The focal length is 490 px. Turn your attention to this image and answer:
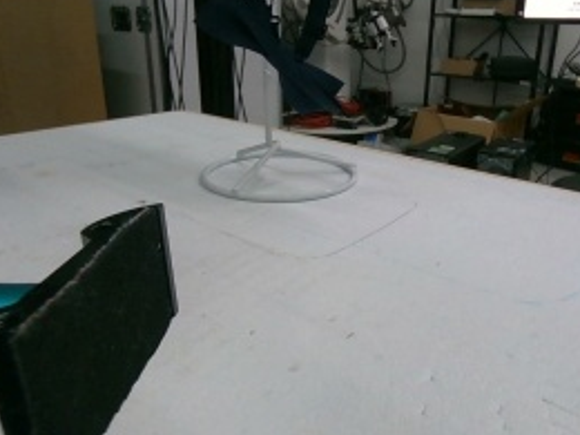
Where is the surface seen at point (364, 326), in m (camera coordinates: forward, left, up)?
(0.230, -0.036, -0.052)

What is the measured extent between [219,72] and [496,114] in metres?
1.700

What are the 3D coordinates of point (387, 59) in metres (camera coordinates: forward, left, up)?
(3.411, -0.704, 1.146)

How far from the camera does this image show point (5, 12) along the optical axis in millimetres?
1757

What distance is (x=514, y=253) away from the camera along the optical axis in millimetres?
294

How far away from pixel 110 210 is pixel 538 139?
109.04 inches

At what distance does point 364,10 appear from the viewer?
119.41 inches

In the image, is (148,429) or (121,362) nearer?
(121,362)

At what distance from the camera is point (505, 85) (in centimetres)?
296.4

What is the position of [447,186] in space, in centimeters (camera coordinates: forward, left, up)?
(41.6, -14.0, 2.8)

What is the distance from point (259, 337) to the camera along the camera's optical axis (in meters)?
0.225

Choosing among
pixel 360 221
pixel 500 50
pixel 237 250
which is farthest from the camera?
pixel 500 50

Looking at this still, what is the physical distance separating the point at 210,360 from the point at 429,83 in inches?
130.00

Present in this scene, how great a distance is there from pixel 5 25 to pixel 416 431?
6.665ft

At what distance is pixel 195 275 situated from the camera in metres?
0.280

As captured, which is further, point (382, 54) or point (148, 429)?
point (382, 54)

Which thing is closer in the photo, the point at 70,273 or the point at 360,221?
the point at 70,273

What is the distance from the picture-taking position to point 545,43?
2733 millimetres

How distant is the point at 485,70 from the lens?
2.891 metres

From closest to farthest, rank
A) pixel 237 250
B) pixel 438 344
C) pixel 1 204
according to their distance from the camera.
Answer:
pixel 438 344
pixel 237 250
pixel 1 204

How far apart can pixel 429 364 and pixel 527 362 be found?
0.142 ft

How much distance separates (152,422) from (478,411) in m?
0.119

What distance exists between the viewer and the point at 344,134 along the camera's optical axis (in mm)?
2874
